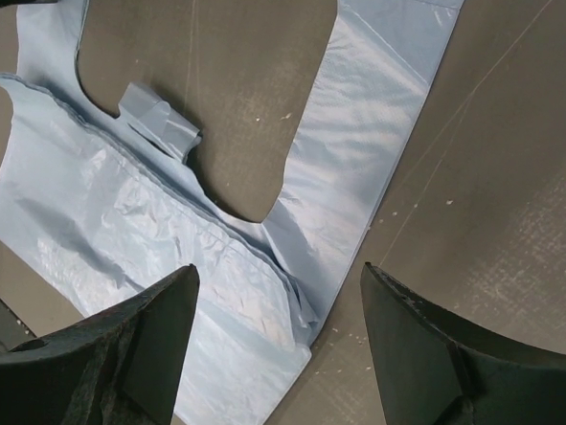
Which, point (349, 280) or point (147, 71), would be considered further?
point (147, 71)

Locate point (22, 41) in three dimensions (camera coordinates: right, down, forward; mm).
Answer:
(-206, -135, 300)

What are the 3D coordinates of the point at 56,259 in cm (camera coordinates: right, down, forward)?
(-21.3, 4.5, 35.1)

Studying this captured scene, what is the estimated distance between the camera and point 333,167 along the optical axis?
0.683 feet

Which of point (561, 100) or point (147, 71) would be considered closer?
point (561, 100)

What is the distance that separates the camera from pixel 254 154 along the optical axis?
0.757ft

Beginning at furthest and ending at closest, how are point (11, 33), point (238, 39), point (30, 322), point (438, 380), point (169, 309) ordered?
point (30, 322) → point (11, 33) → point (238, 39) → point (169, 309) → point (438, 380)

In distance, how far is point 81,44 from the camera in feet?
0.900

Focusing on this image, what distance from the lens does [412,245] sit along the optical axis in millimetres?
200

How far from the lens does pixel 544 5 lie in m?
0.150

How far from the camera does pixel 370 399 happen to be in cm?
23.8

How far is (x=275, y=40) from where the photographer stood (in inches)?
8.11

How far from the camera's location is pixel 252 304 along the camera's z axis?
0.258 m

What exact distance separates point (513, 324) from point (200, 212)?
0.645 ft

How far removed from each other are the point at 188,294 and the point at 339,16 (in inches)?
5.92

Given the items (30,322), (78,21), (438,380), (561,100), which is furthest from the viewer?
(30,322)

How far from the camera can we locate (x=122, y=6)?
24.8 cm

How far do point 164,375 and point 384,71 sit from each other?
0.532 ft

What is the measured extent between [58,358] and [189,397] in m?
0.284

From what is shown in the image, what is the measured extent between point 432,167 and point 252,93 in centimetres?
10.9

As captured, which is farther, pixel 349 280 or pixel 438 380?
pixel 349 280

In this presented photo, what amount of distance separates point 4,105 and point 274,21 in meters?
0.278

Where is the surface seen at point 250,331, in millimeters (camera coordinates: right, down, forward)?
(-23, 85, 266)
